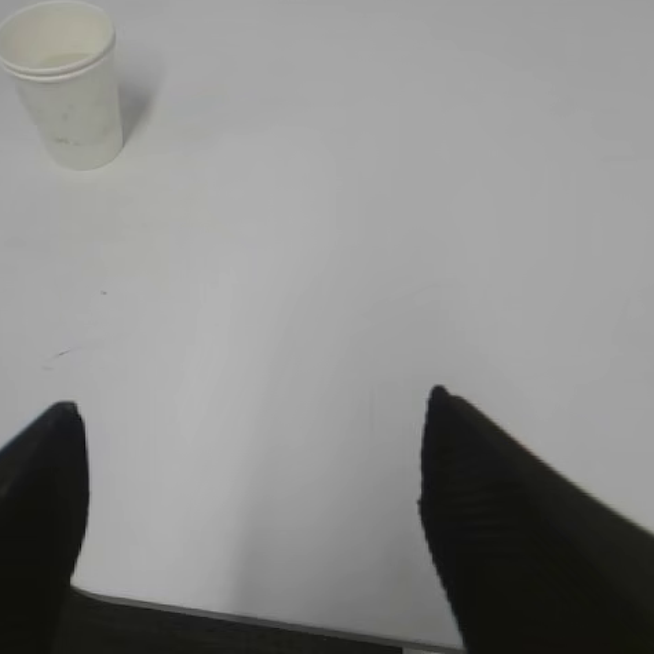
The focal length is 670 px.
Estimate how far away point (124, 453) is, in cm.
34.4
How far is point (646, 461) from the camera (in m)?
0.34
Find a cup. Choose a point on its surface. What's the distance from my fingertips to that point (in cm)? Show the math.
Where the fingertips would meet: at (254, 440), depth ≈ 12.1 cm
Cup: at (54, 44), depth ≈ 41.6 cm
Ahead = object depth - fingertip depth = 41.6 - 12.1 = 29.5 cm
Right of the fingertips ≈ -12.5 cm
Down from the fingertips ≈ -18.1 cm
Total distance = sqrt(ahead^2 + right^2 + down^2) = sqrt(29.5^2 + (-12.5)^2 + (-18.1)^2) = 36.8 cm
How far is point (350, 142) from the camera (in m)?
0.47
